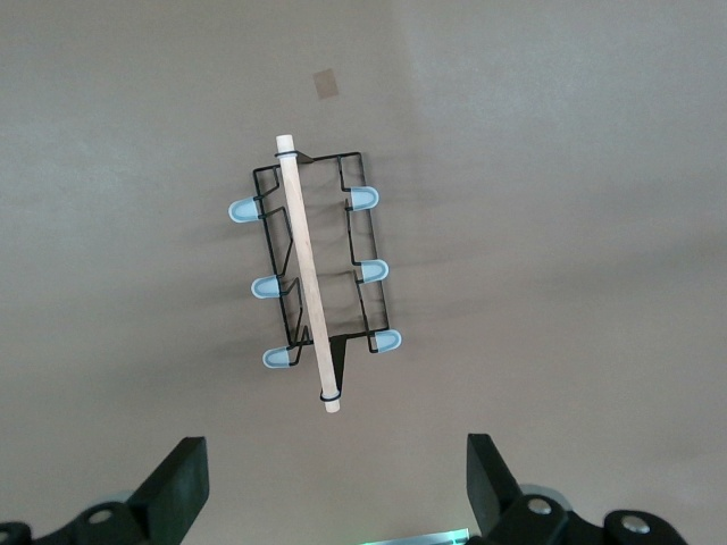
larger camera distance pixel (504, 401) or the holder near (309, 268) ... Pixel (504, 401)
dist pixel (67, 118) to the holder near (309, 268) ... 38 centimetres
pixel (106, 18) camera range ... 49 centimetres
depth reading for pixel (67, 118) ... 51 centimetres
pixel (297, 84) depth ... 51 centimetres
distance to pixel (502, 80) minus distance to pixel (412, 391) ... -9 centimetres
